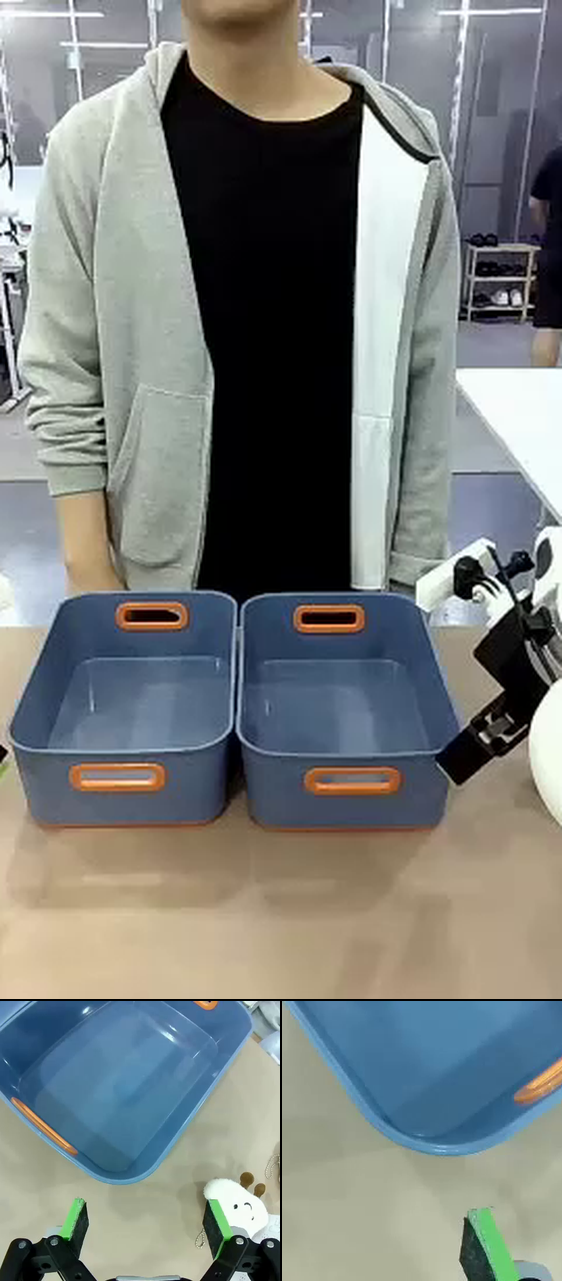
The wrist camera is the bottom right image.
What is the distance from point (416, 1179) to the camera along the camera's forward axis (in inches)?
9.73

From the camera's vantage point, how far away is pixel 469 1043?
0.249 m

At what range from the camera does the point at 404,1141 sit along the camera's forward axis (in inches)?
5.89

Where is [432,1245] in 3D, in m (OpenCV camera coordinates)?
(0.008, 0.062, 0.247)

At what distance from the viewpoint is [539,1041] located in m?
0.252

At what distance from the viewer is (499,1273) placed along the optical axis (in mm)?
109

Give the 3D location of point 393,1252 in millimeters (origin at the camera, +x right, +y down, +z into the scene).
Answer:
(-15, 66, 245)

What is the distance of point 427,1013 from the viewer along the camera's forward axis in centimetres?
24.7

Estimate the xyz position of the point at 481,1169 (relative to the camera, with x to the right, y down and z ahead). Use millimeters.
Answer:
(35, 17, 251)

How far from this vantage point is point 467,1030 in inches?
9.80

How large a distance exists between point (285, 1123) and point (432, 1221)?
106mm

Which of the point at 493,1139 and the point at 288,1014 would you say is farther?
the point at 288,1014

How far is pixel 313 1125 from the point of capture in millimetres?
243

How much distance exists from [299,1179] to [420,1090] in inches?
3.48

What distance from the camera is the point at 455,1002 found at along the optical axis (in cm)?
24.9

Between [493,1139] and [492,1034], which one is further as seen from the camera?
[492,1034]

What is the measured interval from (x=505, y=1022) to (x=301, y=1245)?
0.183m

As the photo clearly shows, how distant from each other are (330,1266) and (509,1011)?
0.189m

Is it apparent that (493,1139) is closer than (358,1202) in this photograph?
Yes

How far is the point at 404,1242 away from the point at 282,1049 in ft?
0.453

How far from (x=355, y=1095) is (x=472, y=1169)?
0.394 ft
